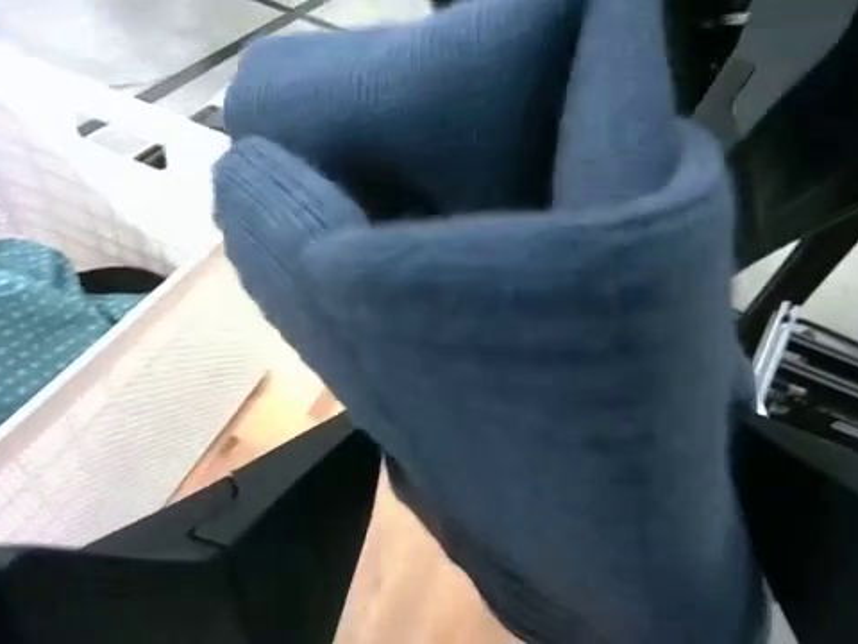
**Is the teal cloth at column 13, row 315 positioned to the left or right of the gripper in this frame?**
Left

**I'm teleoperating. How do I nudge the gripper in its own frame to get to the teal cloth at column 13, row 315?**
265 mm to the left; 41 mm down; 185 mm forward

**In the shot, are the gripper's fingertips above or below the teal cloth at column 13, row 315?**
Below

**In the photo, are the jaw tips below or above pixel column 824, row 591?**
Above

